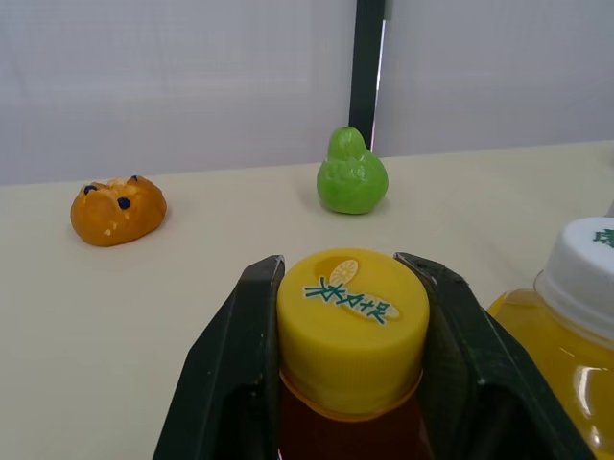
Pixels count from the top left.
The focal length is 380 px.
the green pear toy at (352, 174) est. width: 71 millimeters
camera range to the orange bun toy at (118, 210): 340 millimeters
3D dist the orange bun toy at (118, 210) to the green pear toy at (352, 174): 220 millimeters
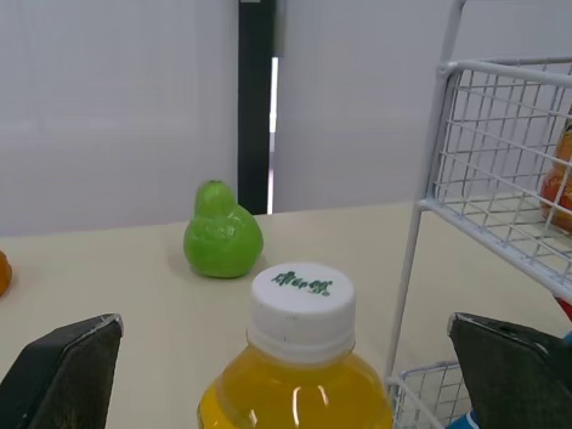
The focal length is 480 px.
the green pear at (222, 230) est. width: 71 millimeters
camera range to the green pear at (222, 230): 427 millimeters
